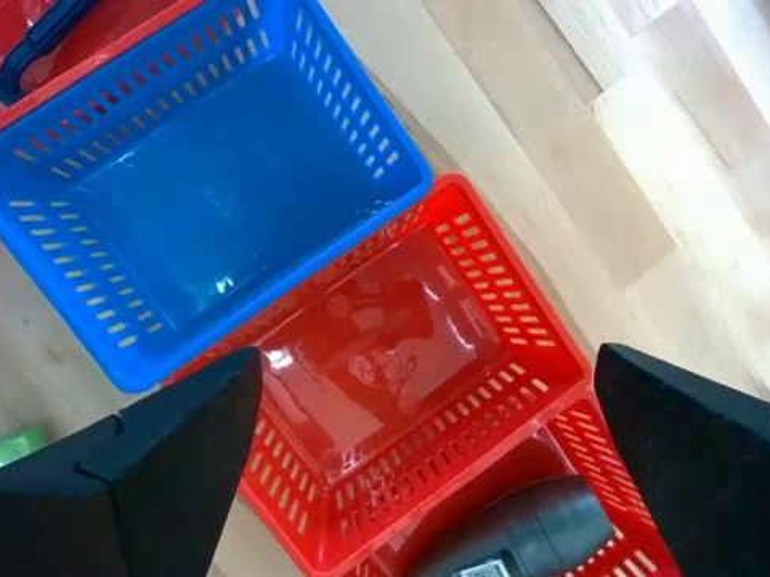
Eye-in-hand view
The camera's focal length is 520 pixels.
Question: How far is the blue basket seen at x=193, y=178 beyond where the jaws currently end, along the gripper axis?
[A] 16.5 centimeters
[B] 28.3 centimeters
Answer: [A] 16.5 centimeters

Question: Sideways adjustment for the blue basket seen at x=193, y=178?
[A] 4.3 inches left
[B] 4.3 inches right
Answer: [A] 4.3 inches left

